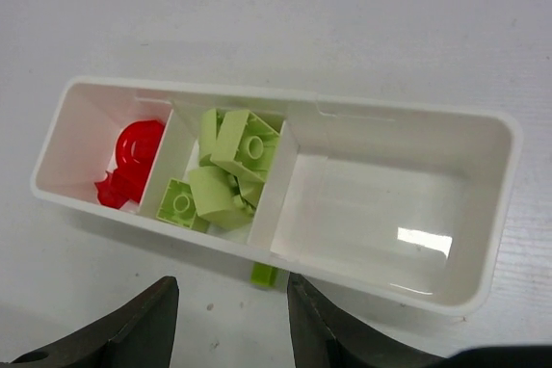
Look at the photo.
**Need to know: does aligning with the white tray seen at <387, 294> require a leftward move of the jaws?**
no

